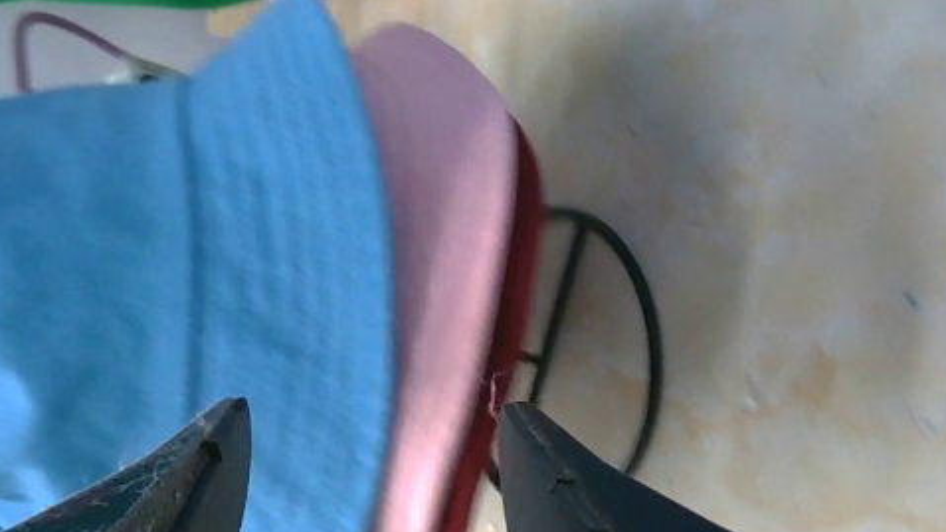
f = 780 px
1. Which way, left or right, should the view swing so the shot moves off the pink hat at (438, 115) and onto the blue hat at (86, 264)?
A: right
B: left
B
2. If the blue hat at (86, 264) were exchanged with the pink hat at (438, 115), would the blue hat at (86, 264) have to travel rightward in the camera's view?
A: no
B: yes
B
